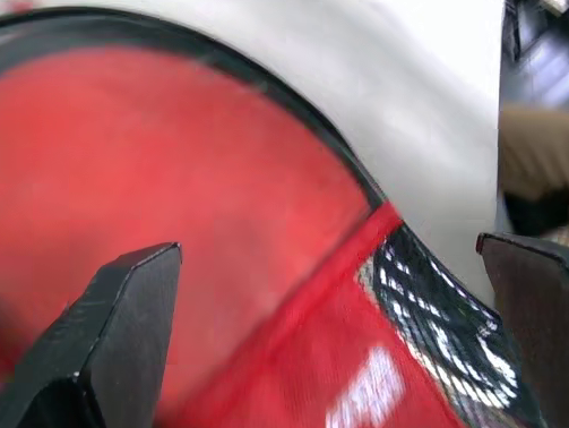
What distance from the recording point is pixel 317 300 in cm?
15.4

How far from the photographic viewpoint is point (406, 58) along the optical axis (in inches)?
13.69

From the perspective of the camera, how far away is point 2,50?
0.161m

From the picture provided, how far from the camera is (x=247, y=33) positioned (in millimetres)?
272

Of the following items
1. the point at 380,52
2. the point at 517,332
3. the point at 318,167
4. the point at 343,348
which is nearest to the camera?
the point at 517,332

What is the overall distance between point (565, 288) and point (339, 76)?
0.798ft

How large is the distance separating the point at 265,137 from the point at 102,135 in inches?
2.76

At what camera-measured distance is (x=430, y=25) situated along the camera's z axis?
397mm

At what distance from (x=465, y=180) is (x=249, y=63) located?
0.549 feet

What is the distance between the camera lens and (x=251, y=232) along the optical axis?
0.172 metres

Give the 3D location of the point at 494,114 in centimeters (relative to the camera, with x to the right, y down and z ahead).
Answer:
(17.6, -8.3, 36.8)

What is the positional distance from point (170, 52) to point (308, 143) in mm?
79

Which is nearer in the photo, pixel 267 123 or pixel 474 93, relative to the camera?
pixel 267 123

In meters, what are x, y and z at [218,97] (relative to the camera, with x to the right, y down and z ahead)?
(-0.030, -0.054, 0.206)

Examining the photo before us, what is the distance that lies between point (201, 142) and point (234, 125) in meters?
0.020

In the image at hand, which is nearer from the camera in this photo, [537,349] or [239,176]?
[537,349]

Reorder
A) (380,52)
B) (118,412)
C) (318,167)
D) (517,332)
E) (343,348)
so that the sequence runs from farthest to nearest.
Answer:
(380,52)
(318,167)
(343,348)
(517,332)
(118,412)

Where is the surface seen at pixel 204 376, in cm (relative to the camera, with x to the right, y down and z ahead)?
(-2.3, 4.7, 13.0)

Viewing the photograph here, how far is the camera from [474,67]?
395mm

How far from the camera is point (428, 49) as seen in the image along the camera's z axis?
0.372 metres

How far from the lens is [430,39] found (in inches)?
15.12

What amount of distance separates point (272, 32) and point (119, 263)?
9.43 inches

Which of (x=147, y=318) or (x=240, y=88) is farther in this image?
(x=240, y=88)
